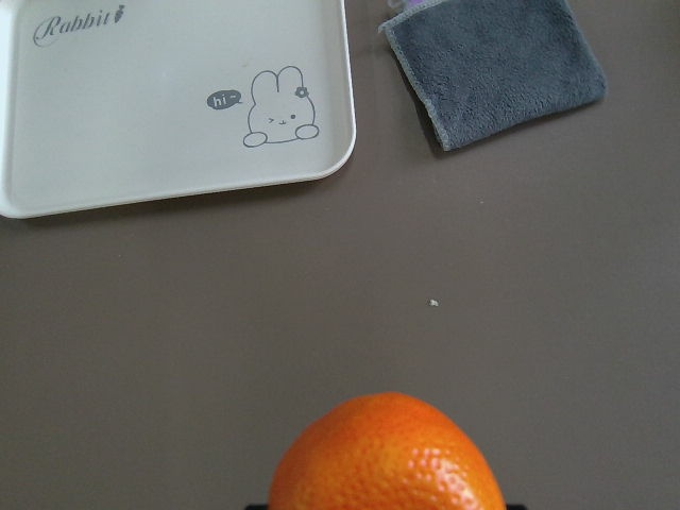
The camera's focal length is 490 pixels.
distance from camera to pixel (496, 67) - 356 millimeters
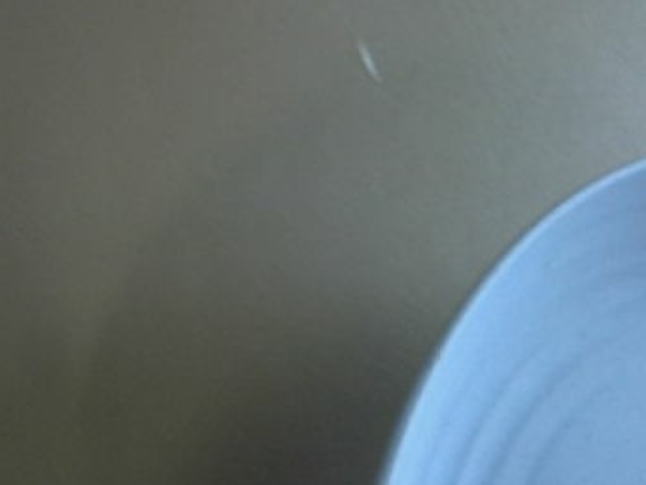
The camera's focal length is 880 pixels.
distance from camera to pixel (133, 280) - 200 millimeters
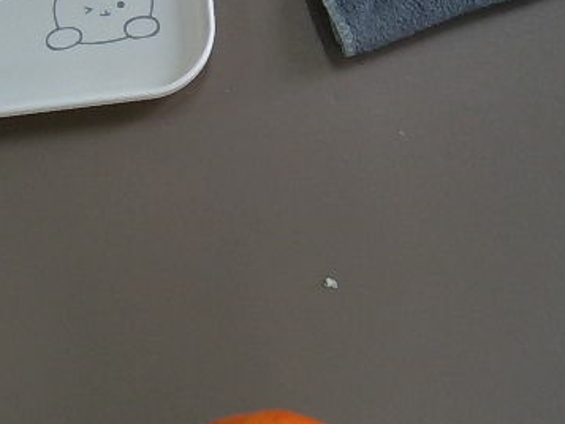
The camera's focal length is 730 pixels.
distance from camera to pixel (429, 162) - 356 millimeters
